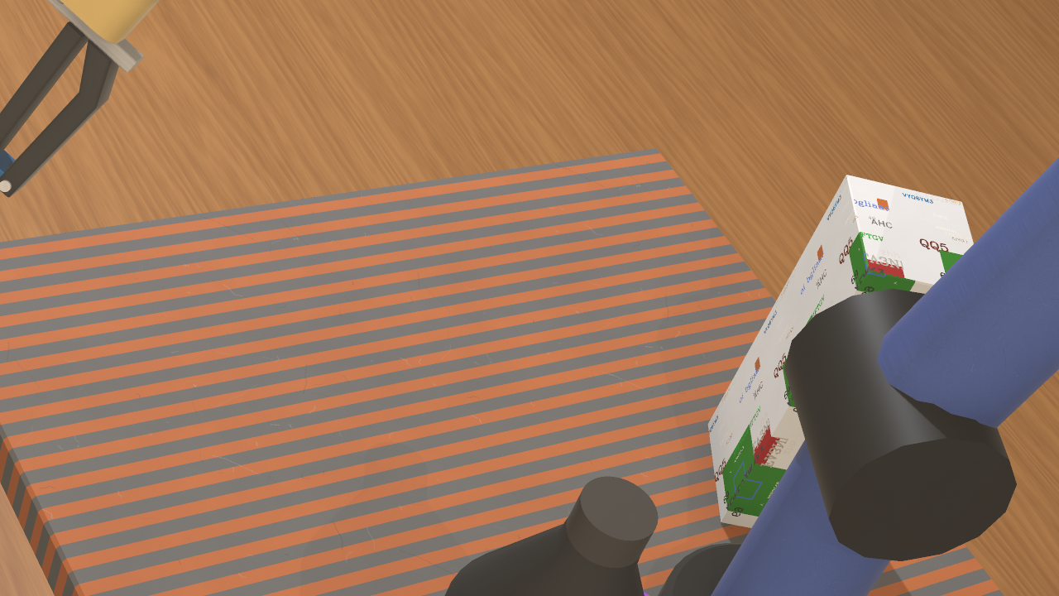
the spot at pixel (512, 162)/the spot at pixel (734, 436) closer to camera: The spot at pixel (734, 436).
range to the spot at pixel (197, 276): 1.25 meters.
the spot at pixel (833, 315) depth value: 1.04 meters.
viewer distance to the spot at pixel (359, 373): 1.23 meters.
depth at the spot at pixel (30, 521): 1.10 meters.
